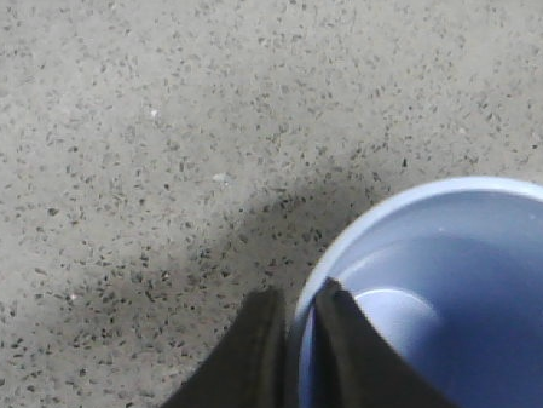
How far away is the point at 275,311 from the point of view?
0.110m

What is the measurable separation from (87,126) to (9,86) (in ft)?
0.109

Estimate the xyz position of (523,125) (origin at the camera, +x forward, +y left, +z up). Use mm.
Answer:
(242, -104, 33)

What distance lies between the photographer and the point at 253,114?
23.5 cm

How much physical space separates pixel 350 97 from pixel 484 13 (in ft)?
0.240

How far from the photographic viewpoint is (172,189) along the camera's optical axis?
225 mm

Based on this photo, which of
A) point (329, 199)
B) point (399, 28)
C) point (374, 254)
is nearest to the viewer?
point (374, 254)

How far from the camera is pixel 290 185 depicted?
0.751 ft

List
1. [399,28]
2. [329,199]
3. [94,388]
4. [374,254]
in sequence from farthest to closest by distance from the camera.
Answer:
1. [399,28]
2. [329,199]
3. [94,388]
4. [374,254]

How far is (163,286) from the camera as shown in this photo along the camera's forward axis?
0.216 meters

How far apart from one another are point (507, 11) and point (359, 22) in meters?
0.066

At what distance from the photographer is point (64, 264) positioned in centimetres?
21.6

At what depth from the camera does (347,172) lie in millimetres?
232

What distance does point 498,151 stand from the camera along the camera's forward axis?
0.781 ft

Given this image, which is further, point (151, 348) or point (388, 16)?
point (388, 16)

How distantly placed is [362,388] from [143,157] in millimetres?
164

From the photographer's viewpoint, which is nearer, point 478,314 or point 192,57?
point 478,314

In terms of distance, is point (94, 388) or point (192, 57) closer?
point (94, 388)

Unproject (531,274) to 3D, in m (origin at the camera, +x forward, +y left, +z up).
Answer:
(0.151, -0.067, -0.018)

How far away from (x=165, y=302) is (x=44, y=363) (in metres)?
0.044

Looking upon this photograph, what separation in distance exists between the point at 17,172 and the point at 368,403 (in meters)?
0.184

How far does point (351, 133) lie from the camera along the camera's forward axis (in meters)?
0.236

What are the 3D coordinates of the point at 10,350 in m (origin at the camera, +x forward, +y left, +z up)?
(0.208, 0.088, -0.049)
